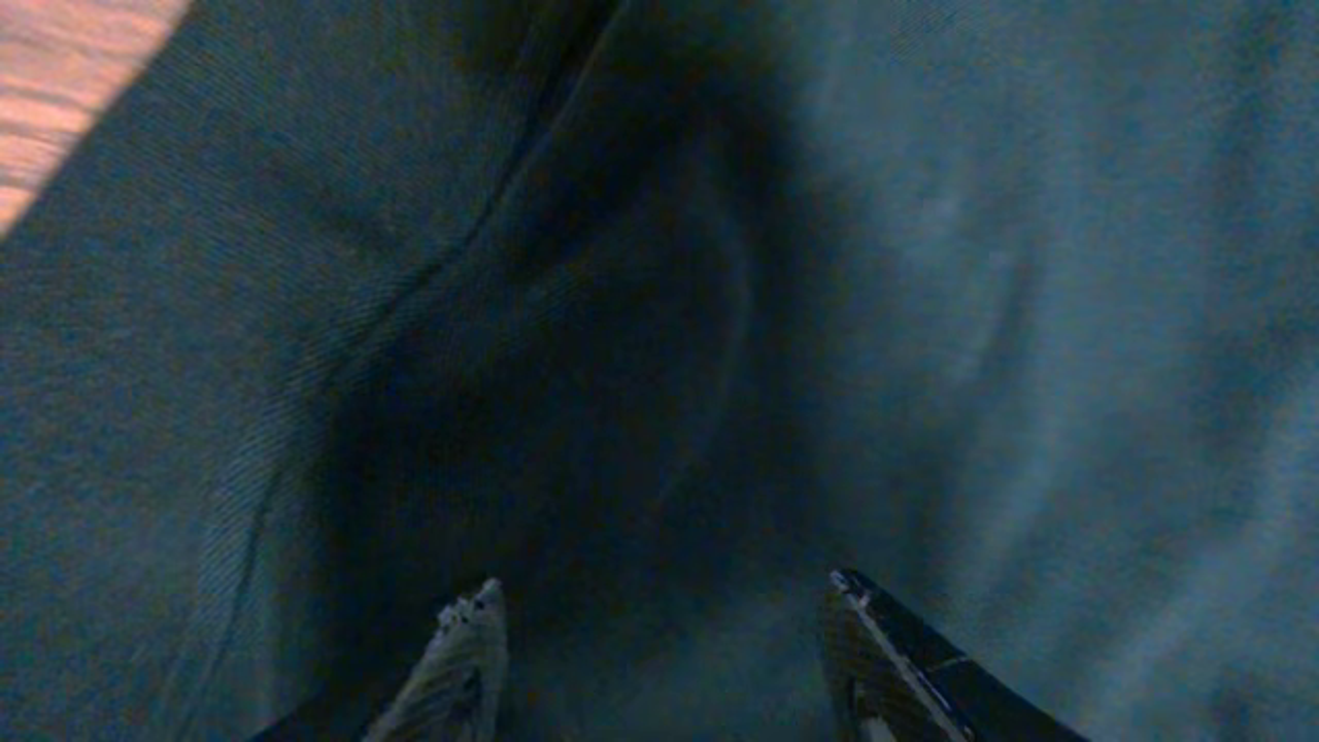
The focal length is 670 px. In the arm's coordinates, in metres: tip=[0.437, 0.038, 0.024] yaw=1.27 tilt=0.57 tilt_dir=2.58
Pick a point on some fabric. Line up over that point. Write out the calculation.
Fabric: at (639, 306)
Where the gripper would land: (633, 565)
Error right in the image ≈ 0.001 m
Error up in the image ≈ 0.048 m
Image right, in the arm's axes = (cos(yaw), sin(yaw)) = (cos(1.27), sin(1.27)) = (0.296, 0.955)
Image up, in the arm's axes = (-sin(yaw), cos(yaw)) = (-0.955, 0.296)
Move = error right * image right + error up * image up = 0.001 * (0.296, 0.955) + 0.048 * (-0.955, 0.296) = (-0.046, 0.015) m
New position = tip + move = (0.437, 0.038) + (-0.046, 0.015) = (0.391, 0.053) m
Length of the move = sqrt((-0.046)^2 + 0.015^2) = 0.048 m
Lined up before moving (within 0.02 m)? 0.048 >= 0.02, so no
